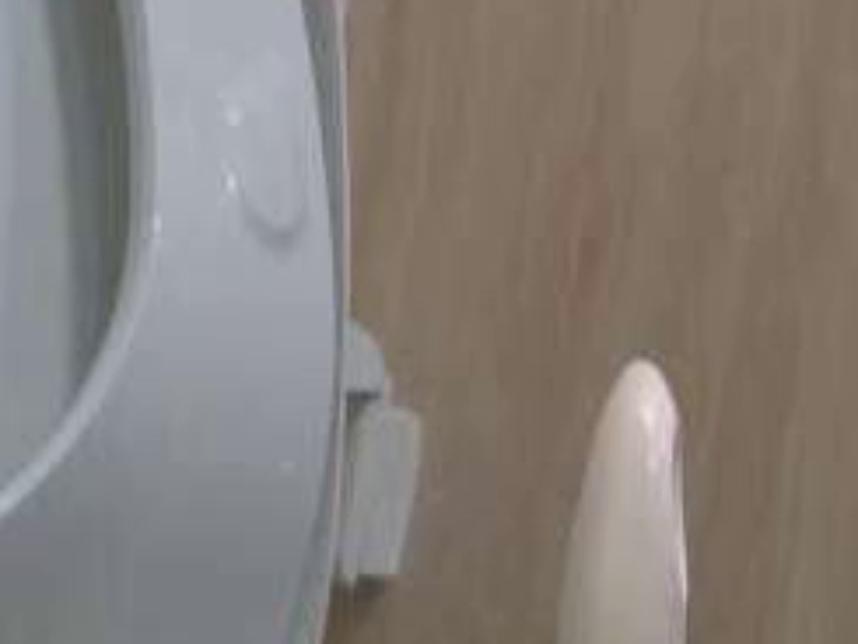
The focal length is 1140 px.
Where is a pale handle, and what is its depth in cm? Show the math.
Position in the image: (625, 582)
Edges: (559, 629), (685, 641)
Span in the image = sqrt((685 - 559)**2 + (641 - 629)**2) = 127 px
Actual span ~ 2.2 cm
Depth = focal length * actual span / span in the image = 1140 * 2.2 / 127 = 19.7 cm
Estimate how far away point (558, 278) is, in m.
0.766
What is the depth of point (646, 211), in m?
0.732
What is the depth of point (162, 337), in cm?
37.6
